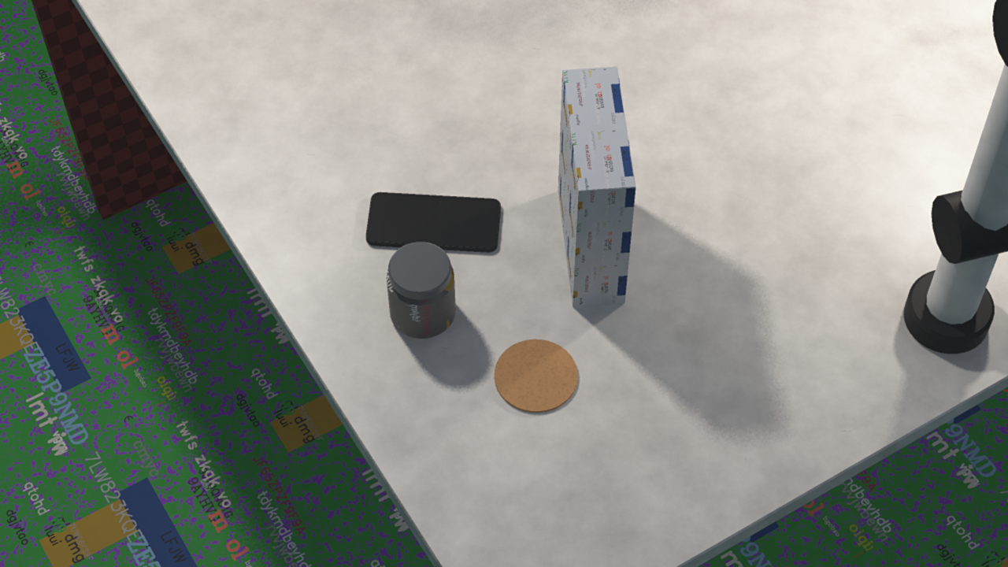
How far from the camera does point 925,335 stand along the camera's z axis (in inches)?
81.75

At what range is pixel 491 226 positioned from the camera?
85.86 inches

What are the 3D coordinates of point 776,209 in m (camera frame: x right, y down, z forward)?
(0.324, -0.089, 2.204)

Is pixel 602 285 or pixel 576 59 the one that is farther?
pixel 576 59

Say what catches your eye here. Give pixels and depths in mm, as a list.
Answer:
- box (595,186): 1944 mm
- coaster (535,376): 2073 mm

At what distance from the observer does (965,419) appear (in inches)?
114.34

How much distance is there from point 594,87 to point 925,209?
460 mm

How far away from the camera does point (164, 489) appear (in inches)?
111.82

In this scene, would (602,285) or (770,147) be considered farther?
(770,147)

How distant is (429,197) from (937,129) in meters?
0.629

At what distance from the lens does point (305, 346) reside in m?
2.100

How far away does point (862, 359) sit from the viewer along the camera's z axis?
2.088 metres

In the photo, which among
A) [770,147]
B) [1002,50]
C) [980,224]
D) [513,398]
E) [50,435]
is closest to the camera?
[1002,50]

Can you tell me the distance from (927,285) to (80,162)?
5.376 ft

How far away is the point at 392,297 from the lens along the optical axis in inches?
80.91

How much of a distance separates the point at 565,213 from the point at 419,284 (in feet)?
0.693

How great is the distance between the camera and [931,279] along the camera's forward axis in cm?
210.5

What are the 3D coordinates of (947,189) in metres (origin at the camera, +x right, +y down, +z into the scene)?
(0.532, -0.113, 2.219)
